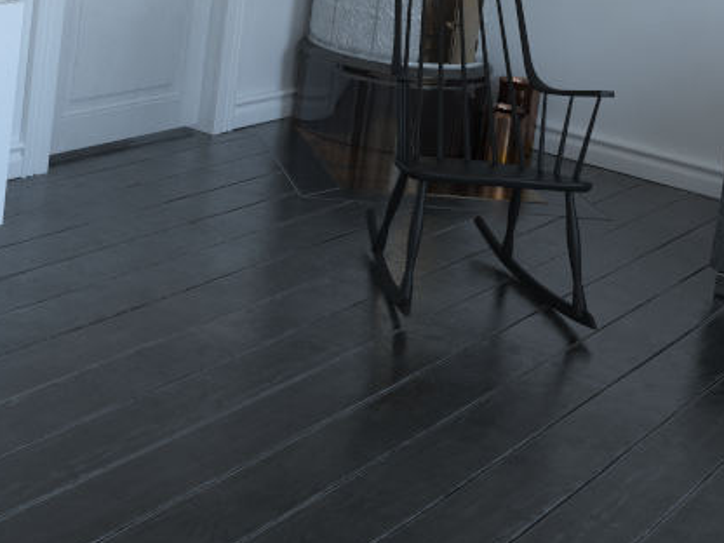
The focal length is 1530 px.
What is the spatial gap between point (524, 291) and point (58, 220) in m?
1.38

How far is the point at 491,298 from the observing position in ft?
14.8

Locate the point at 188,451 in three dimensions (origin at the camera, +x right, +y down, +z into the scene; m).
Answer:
(-0.36, 0.37, 3.32)

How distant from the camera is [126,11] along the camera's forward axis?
526 cm

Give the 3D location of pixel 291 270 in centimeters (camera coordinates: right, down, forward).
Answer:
(-20, 0, 448)

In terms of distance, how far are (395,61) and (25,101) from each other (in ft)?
4.03

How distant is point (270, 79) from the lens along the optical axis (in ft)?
19.9

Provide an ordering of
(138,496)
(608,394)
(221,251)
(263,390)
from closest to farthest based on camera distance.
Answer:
(138,496) → (263,390) → (608,394) → (221,251)

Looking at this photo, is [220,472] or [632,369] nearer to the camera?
[220,472]

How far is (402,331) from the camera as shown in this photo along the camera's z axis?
4172 millimetres

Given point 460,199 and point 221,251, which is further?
point 460,199

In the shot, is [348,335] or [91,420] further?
[348,335]

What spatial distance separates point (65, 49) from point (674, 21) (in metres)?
2.34

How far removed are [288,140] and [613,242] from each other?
1.33 metres

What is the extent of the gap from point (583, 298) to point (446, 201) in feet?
3.72

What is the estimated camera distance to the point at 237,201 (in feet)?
16.5

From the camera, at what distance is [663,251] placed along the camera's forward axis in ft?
17.1

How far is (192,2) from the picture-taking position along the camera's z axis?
5.57 metres

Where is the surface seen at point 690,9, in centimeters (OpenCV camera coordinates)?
(123, -98, 586)

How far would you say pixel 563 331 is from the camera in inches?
172

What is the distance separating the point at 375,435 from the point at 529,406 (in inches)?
18.5

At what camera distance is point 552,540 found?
10.6 feet

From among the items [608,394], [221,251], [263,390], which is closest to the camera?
[263,390]
